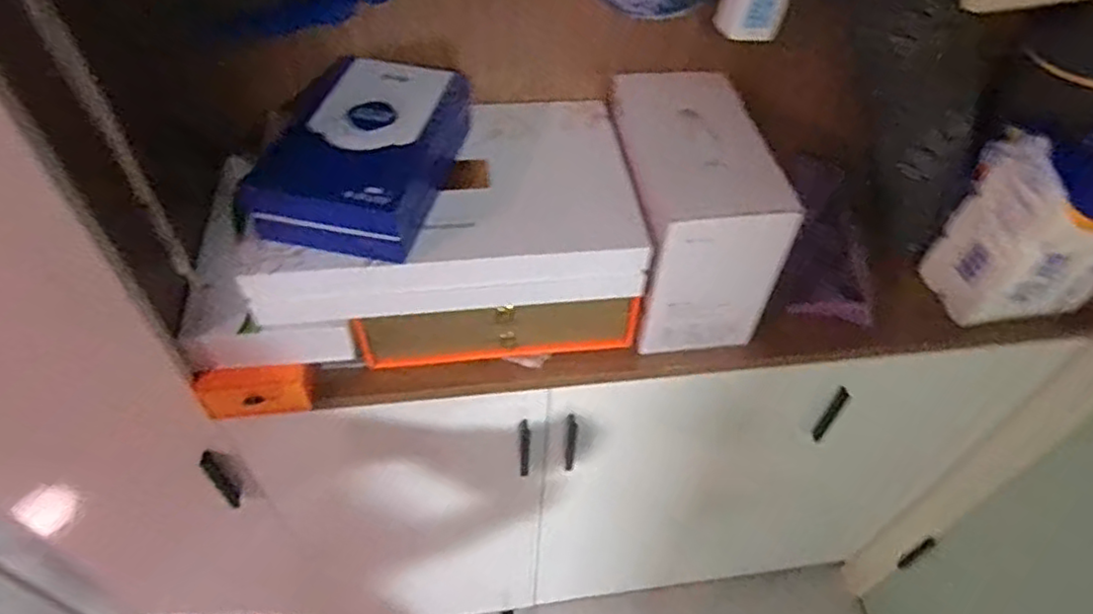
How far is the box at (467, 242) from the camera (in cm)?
68.1
